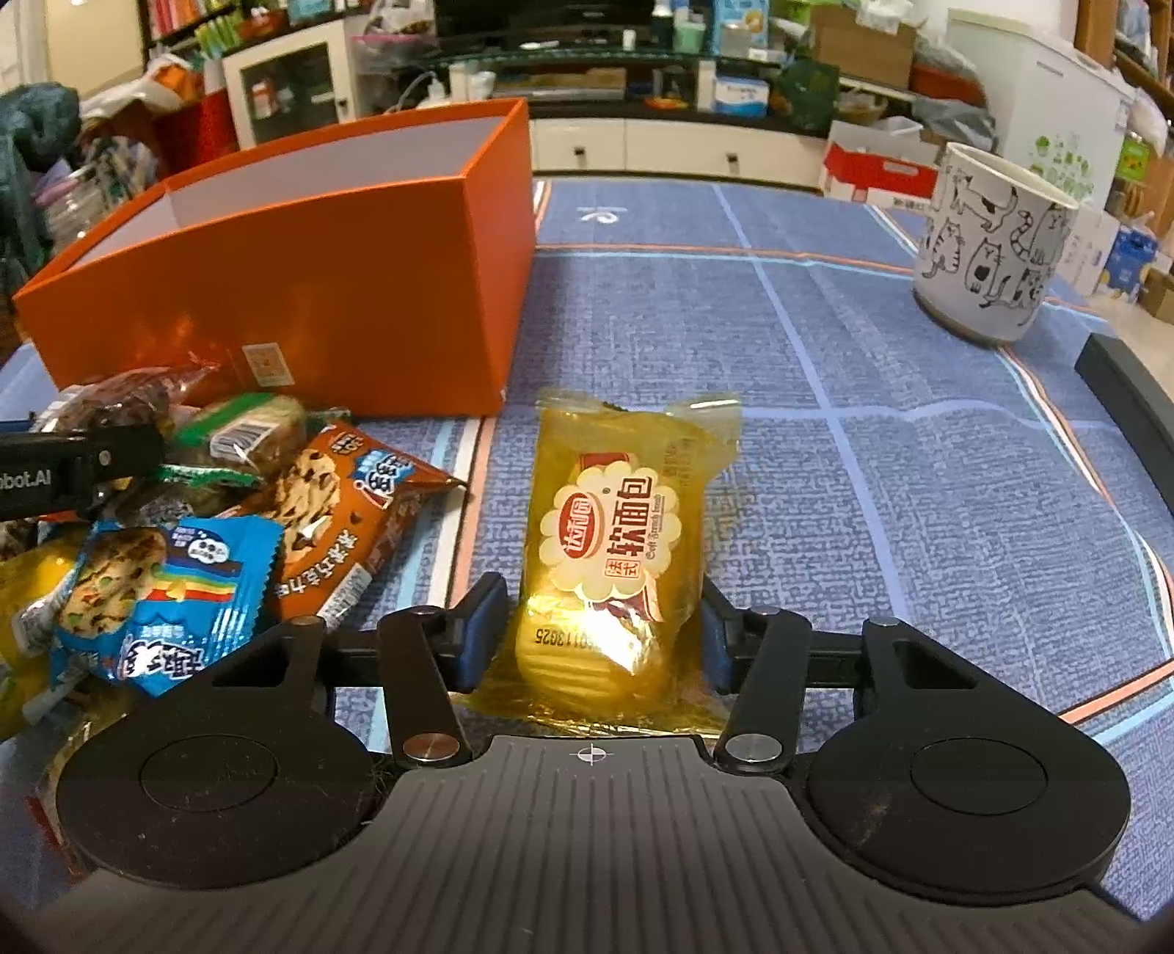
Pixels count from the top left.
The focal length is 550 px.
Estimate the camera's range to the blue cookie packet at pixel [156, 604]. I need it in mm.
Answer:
about 113mm
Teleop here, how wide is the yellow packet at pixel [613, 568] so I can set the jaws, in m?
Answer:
about 0.041m
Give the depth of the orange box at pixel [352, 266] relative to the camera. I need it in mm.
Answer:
about 171mm
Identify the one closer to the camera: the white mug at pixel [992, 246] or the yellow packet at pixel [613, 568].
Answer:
the yellow packet
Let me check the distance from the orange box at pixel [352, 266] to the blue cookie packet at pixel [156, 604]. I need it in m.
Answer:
about 0.129m
